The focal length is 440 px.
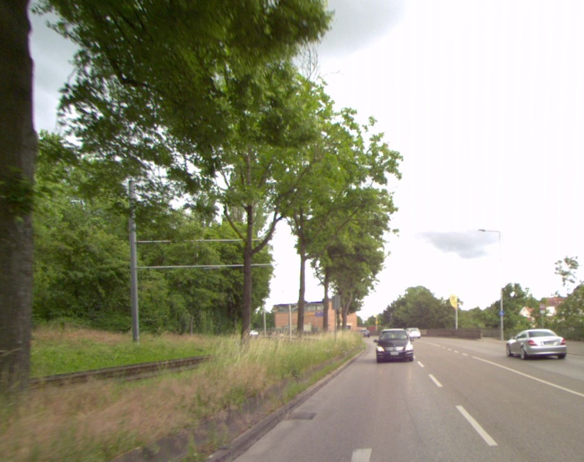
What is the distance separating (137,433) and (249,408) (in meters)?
2.90

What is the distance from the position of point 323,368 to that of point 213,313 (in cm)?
3360

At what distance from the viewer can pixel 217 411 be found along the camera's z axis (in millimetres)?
6323

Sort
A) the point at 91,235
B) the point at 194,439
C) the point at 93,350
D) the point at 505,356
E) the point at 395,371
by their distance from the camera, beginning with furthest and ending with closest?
the point at 91,235 > the point at 93,350 > the point at 505,356 > the point at 395,371 > the point at 194,439

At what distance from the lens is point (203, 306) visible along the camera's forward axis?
43441mm

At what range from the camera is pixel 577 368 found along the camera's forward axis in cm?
1320

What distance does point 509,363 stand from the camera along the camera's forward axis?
16.2 meters

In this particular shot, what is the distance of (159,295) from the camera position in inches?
1403

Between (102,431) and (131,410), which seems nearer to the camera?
(102,431)

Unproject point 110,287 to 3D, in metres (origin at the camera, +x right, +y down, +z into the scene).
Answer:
(-11.42, 3.92, 31.99)

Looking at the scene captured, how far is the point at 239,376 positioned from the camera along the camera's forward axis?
862 centimetres

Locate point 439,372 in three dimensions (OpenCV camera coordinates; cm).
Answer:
(523, 490, 1450)

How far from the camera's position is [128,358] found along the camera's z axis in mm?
25865

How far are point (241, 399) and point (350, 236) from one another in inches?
858

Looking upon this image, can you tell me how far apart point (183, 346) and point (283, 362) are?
80.2ft

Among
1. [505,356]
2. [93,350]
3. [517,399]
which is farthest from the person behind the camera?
[93,350]

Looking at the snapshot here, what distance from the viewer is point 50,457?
144 inches

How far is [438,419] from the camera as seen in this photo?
286 inches

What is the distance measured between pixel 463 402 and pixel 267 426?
451 cm

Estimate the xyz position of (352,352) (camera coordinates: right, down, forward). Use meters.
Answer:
(3.70, 7.27, 26.18)

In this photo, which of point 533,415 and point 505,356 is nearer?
point 533,415

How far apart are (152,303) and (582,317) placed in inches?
1317

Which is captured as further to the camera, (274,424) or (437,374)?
(437,374)
